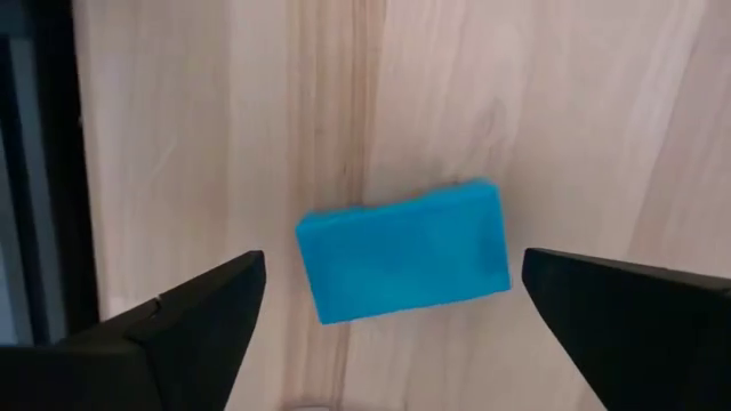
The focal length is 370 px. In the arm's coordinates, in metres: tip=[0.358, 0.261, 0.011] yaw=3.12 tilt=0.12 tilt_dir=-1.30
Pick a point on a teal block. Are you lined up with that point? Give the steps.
Teal block: pixel (402, 251)
Where the gripper would land: (399, 264)
Error right in the picture ≈ 0.001 m
Error up in the picture ≈ 0.004 m
Picture right, in the arm's axes = (cos(yaw), sin(yaw)) = (cos(3.12), sin(3.12)) = (-1.000, 0.022)
Picture up, in the arm's axes = (-sin(yaw), cos(yaw)) = (-0.022, -1.000)
Move = error right × picture right + error up × picture up = 0.001 × (-1.000, 0.022) + 0.004 × (-0.022, -1.000) = (-0.001, -0.004) m
New position = tip + move = (0.358, 0.261) + (-0.001, -0.004) = (0.357, 0.257) m
Distance to move = √((-0.001)² + (-0.004)²) = 0.004 m
Lined up (within 0.02 m)? 0.004 < 0.02, so yes
